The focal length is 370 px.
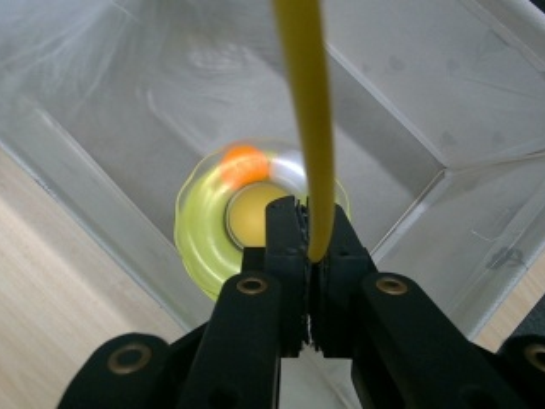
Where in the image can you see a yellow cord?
[305, 103]

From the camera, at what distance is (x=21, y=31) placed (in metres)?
0.385

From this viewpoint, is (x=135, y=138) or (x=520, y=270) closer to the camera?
(x=520, y=270)

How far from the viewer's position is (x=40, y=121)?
0.379 meters

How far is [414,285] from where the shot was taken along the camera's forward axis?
0.243 ft

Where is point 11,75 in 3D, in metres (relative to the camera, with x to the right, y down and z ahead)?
(-0.274, -0.135, 0.382)

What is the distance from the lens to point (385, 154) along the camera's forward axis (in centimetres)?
40.2

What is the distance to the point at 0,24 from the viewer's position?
383 millimetres

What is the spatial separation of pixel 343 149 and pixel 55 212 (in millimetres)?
308

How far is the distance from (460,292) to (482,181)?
0.475 ft

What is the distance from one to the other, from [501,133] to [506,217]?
0.311 ft

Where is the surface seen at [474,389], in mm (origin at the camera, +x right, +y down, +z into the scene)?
(27, 24, 49)

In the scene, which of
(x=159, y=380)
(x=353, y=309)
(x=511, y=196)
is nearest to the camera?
(x=159, y=380)

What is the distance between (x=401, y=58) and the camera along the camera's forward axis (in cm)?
34.8

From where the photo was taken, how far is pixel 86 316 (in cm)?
36.8

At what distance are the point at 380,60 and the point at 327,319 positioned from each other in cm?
34.8

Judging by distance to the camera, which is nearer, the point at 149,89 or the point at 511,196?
the point at 511,196

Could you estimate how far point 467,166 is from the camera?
371mm
